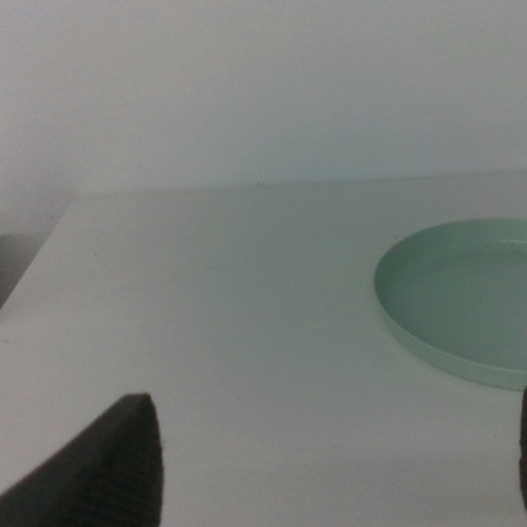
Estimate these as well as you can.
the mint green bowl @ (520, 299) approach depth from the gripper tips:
30 centimeters.
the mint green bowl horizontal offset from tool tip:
Right 13 centimeters.
